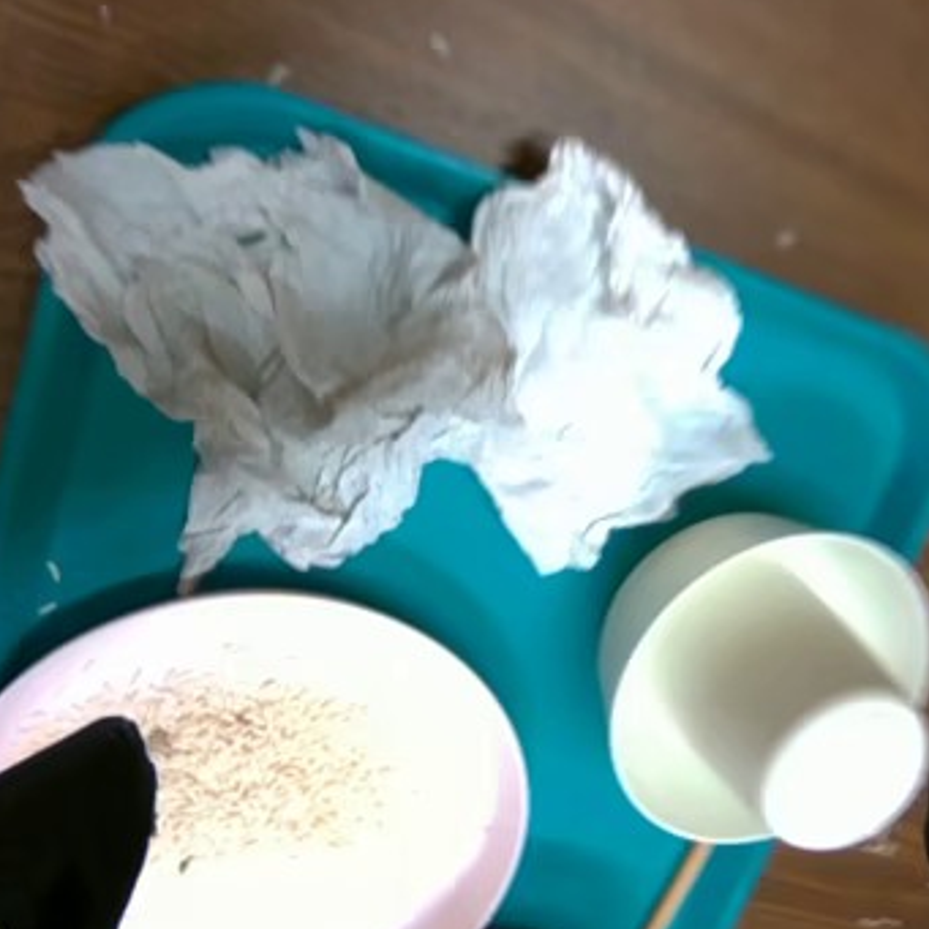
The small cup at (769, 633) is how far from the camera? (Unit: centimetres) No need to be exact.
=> 28 cm or so.
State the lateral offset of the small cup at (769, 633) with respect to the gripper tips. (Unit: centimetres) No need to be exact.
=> My estimate is 7 cm to the right.
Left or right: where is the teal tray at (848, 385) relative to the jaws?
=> Right, I think.
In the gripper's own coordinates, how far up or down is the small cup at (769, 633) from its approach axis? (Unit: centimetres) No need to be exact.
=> The gripper's vertical error to the small cup at (769, 633), expressed in its own frame, is 10 cm down.
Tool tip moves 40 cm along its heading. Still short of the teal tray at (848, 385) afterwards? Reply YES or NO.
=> NO
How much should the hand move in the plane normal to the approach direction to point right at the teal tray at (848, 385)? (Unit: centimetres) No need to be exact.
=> Move 11 cm to the right and 4 cm down.
